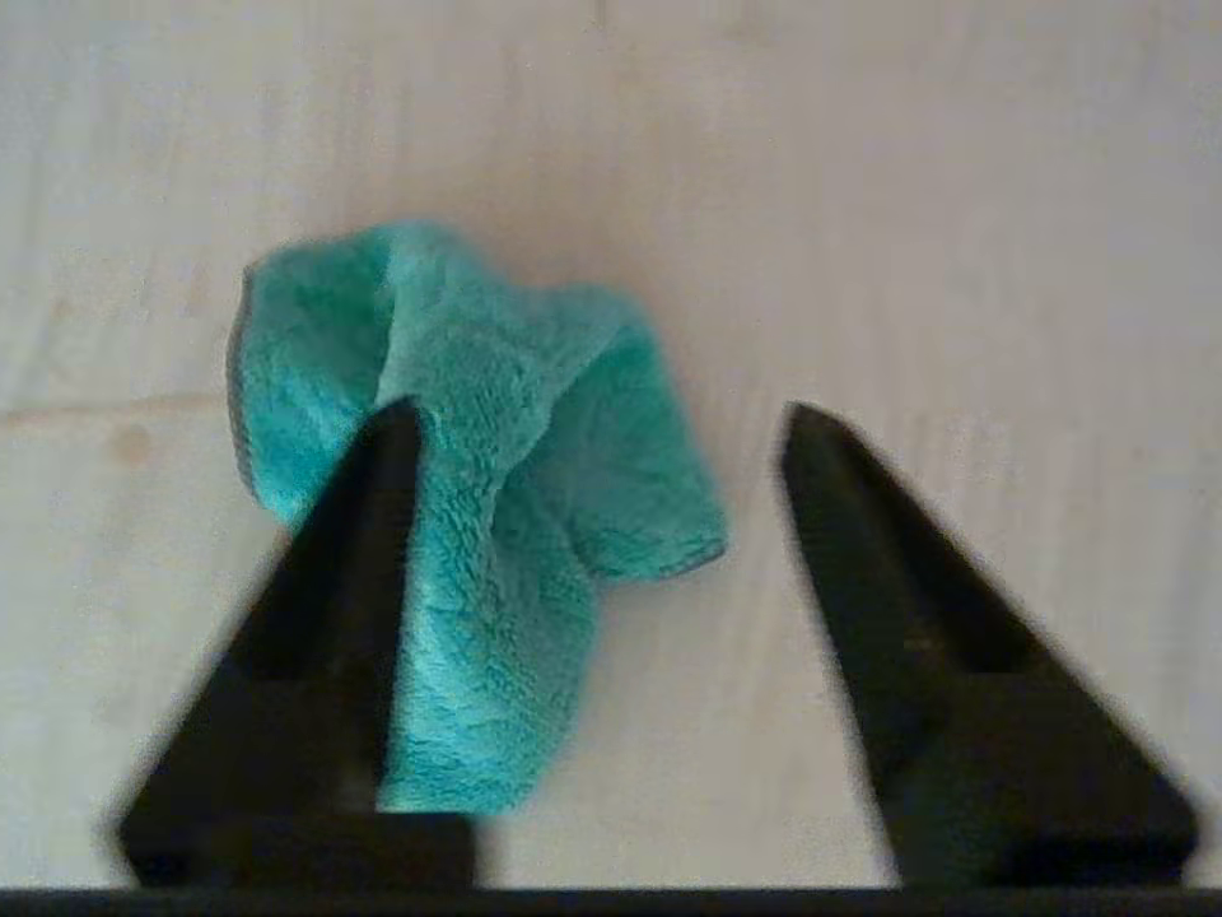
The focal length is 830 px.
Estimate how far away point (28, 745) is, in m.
0.246
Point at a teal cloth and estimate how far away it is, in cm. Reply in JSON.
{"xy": [568, 501], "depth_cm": 23.9}
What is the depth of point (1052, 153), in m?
0.287
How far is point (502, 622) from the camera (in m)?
0.207
